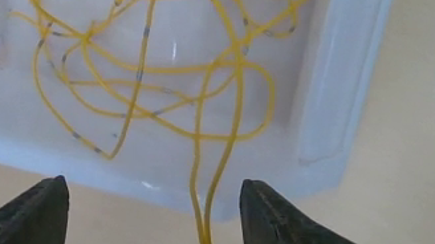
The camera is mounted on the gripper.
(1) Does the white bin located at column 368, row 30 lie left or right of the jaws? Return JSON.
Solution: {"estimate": "right"}
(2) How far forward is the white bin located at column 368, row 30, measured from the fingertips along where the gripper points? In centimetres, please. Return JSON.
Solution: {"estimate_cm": 6.0}
